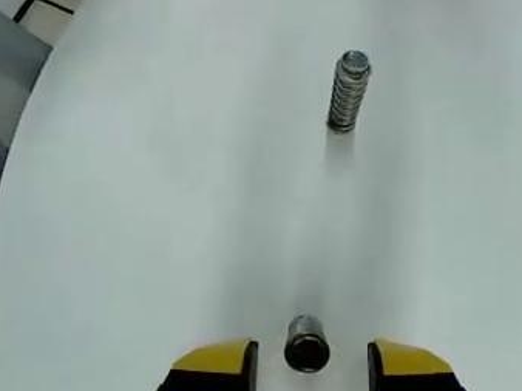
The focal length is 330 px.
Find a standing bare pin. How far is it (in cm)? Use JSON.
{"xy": [306, 345], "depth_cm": 10.0}
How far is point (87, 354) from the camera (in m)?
0.147
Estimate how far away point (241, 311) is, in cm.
15.8
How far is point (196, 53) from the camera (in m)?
0.199
